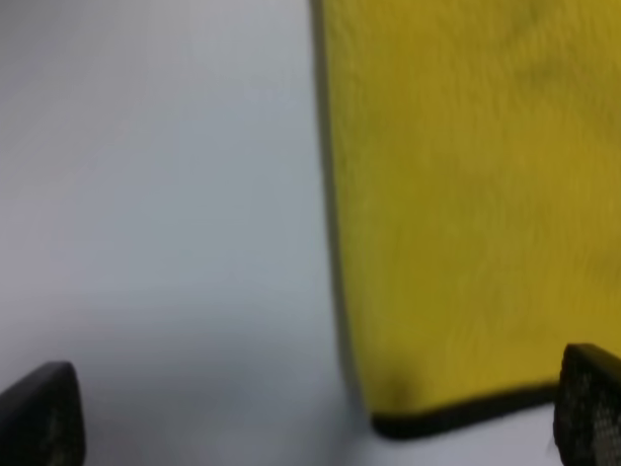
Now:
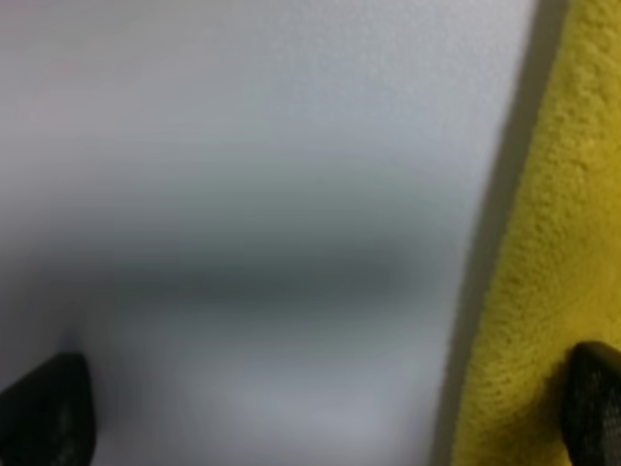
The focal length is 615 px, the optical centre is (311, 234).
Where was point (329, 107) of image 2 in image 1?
[193, 78]
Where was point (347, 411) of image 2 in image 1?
[261, 283]
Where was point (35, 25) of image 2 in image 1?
[5, 62]
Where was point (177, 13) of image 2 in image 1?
[87, 38]
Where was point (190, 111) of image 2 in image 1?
[108, 96]
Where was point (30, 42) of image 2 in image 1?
[4, 72]
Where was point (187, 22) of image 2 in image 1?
[94, 42]
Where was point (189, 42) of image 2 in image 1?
[98, 53]
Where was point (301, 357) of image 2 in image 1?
[219, 249]
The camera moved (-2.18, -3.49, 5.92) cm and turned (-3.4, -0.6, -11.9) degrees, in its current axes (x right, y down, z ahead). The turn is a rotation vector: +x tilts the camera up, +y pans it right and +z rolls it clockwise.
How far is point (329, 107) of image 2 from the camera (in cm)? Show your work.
In image 1: (193, 78)
Lens distortion: small
With the camera's turn undone = (193, 78) rotated by (3.4, 0.6, 11.9) degrees = (237, 18)
Parallax in x = 237 - 329 = -92 px
Pixels from centre = 237 - 311 = -74 px
Depth = (focal length × move right - pixels from centre × move ahead) / parallax = (615 × (-2.18) - (-74) × 5.92) / (-92) = (-1340.7 - (-438.08)) / (-92) = -902.62 / (-92) = 9.8 cm
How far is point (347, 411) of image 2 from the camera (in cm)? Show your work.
In image 1: (261, 283)
Lens distortion: small
With the camera's turn undone = (261, 283) rotated by (3.4, 0.6, 11.9) degrees = (262, 236)
Parallax in y = 236 - 411 = -175 px
Pixels from centre = 236 - 234 = 2 px
Depth = (focal length × move down - pixels from centre × move ahead) / parallax = (615 × (-3.49) - 2 × 5.92) / (-175) = (-2146.35 - 11.84) / (-175) = -2158.19 / (-175) = 12.3 cm
